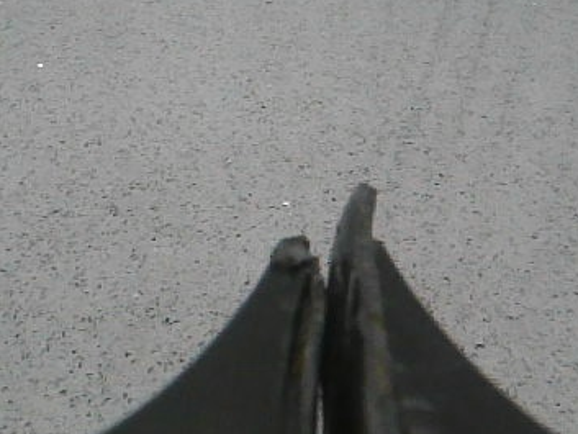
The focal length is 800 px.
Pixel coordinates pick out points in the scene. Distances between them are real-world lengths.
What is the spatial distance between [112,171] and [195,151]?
0.156 feet

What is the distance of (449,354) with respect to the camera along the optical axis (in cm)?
8.9

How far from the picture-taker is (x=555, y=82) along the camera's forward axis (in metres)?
0.536

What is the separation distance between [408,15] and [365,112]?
150mm

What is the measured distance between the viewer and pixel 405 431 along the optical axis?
2.87 inches

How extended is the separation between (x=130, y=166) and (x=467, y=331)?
206 millimetres

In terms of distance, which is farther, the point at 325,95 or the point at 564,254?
the point at 325,95

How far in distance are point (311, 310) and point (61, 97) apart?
1.421 ft

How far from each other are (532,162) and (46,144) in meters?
0.281

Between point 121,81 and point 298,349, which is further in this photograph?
point 121,81

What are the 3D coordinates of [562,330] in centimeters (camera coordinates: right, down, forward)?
(12.3, 5.1, 36.6)

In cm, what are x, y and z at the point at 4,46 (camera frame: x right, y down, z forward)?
(-19.5, -11.7, 55.5)

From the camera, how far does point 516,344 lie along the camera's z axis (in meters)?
0.359

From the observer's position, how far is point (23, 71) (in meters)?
0.530

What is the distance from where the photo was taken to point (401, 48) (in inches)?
22.46

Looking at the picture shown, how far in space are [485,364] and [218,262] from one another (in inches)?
5.23

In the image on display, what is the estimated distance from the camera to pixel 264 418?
74mm

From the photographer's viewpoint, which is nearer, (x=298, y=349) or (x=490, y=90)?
(x=298, y=349)

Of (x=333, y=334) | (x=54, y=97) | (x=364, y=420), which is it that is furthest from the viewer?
(x=54, y=97)

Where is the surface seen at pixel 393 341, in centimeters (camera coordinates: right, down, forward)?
(1.1, 1.3, 9.0)

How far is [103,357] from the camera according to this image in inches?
13.83

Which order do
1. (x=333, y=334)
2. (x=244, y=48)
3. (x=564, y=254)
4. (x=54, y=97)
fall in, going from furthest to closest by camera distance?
(x=244, y=48)
(x=54, y=97)
(x=564, y=254)
(x=333, y=334)

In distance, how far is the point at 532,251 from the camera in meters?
0.406
